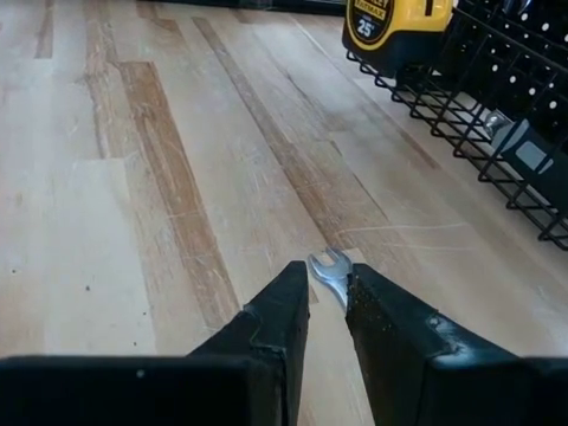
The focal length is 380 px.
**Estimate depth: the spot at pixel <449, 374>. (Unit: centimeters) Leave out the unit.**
5.0

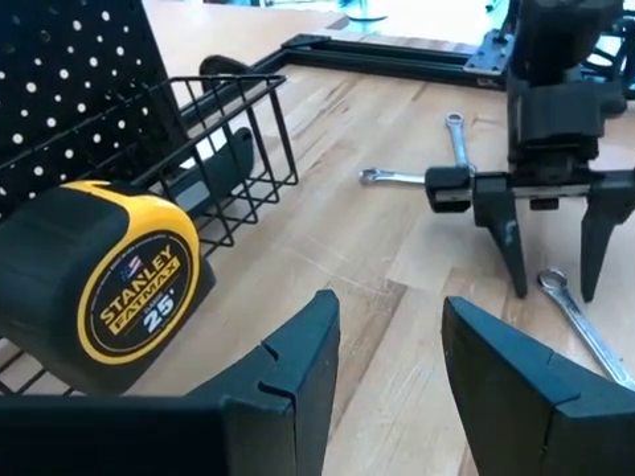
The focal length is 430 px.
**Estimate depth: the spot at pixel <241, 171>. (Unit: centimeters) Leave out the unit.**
38.6

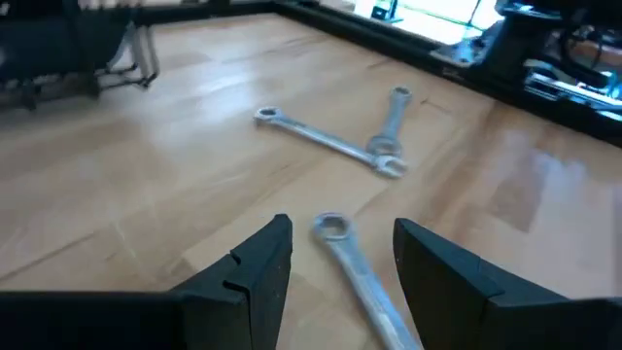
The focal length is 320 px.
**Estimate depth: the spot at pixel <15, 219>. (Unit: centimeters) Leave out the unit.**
15.6

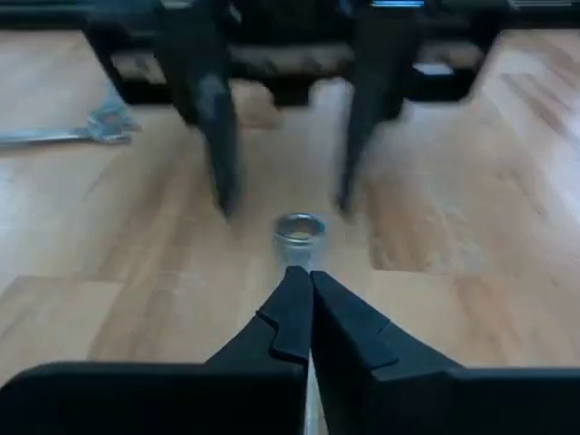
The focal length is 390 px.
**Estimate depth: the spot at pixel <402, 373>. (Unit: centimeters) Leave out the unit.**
5.6

